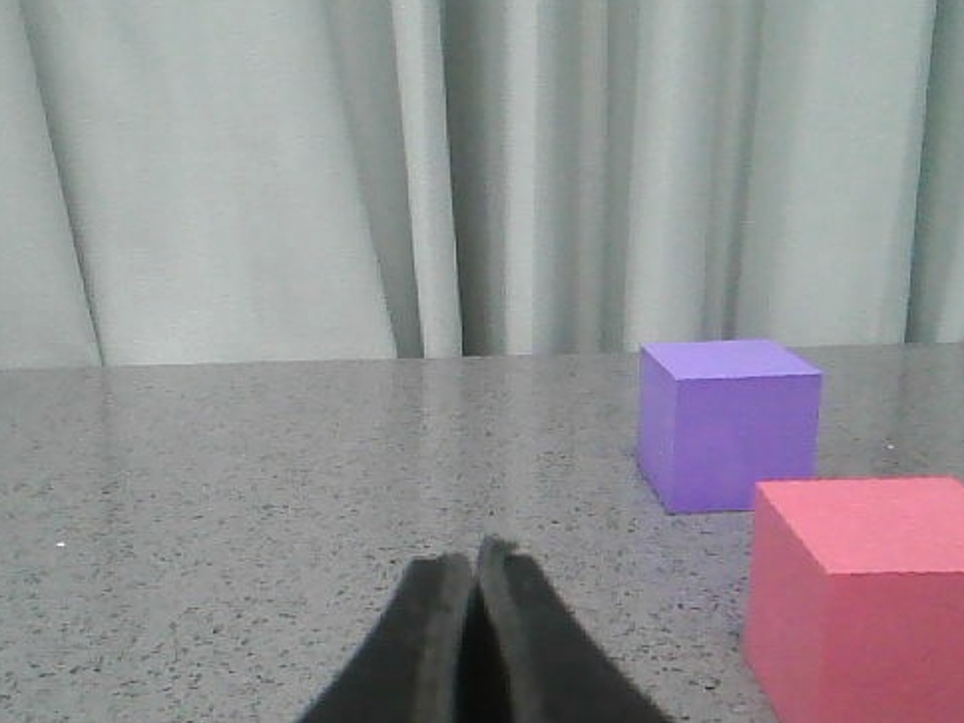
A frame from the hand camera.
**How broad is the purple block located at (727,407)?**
approximately 76 mm

